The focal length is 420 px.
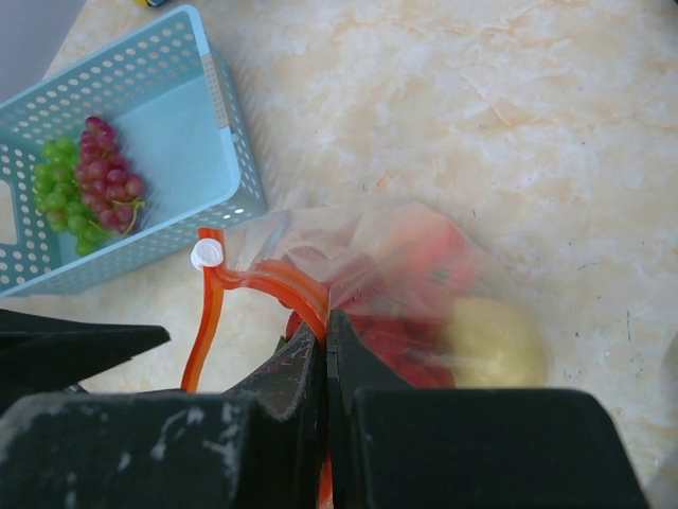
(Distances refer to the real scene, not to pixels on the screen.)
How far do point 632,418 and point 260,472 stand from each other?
0.388 metres

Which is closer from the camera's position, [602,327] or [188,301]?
[602,327]

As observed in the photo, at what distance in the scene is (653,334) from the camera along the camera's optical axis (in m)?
0.325

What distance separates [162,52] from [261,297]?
0.909 ft

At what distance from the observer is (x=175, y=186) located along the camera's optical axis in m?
0.462

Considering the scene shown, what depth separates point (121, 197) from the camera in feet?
1.465

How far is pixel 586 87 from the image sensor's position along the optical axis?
36.7 cm

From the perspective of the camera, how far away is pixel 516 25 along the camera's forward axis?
39.2 centimetres

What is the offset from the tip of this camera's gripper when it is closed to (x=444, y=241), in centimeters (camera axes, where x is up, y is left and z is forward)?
(3.5, -9.8, 22.3)

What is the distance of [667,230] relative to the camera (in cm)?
33.3

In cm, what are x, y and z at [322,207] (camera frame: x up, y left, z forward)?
(5.0, 1.6, 41.5)

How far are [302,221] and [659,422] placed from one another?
340mm

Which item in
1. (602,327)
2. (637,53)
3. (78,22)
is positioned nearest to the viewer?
(602,327)

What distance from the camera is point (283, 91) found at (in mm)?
448

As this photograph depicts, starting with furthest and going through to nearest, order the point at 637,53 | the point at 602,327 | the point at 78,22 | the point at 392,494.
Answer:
1. the point at 78,22
2. the point at 637,53
3. the point at 602,327
4. the point at 392,494

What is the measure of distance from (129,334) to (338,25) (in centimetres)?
38.4

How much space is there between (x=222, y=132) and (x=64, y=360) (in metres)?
0.227

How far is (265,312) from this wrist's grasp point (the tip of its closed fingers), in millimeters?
276

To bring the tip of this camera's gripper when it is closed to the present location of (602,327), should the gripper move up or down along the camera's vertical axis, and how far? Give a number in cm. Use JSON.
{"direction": "down", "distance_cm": 3.6}

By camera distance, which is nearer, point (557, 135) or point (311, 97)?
point (557, 135)

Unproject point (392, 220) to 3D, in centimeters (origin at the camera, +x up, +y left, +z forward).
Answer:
(3.6, -5.0, 39.0)

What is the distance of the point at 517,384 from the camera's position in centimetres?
33.3

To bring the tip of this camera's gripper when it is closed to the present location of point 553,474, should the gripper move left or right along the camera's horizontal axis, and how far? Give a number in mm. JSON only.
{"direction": "right", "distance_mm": 19}

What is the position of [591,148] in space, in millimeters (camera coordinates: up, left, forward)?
(95, -220, 358)

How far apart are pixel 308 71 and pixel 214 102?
124 millimetres

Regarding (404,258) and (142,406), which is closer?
(142,406)

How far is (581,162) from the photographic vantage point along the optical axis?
359 mm
